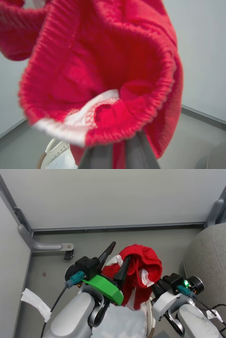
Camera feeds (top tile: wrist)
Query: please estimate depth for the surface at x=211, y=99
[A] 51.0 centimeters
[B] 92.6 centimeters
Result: A
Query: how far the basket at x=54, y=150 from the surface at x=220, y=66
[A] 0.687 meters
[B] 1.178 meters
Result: A
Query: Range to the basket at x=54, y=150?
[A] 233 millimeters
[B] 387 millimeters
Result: B
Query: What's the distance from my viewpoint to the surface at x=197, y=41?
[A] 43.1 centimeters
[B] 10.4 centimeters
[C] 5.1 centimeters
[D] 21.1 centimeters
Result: A
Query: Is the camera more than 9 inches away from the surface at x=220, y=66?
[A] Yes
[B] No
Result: A
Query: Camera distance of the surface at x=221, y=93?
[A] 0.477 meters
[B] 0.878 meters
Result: A
